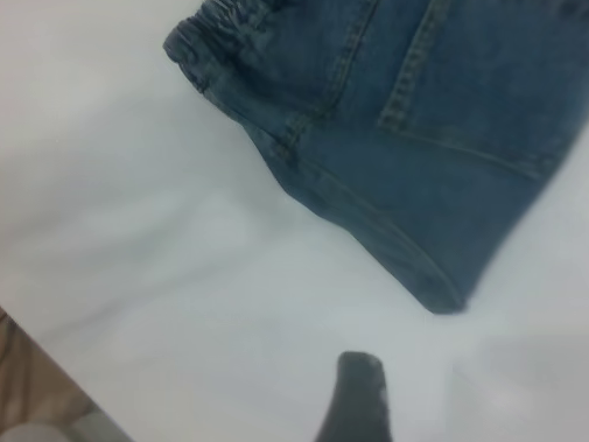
Checking: how far is pixel <71, 384> from my camera right now?
20.4 inches.
What's the camera's distance to pixel <132, 421>?
19.9 inches.
From this vantage point, how far off is pixel <279, 126>?
19.2 inches.
does pixel <267, 265> sit further than 10 inches away from the lens
Yes or no?
Yes.
the depth at pixel <238, 144>?
20.4 inches.
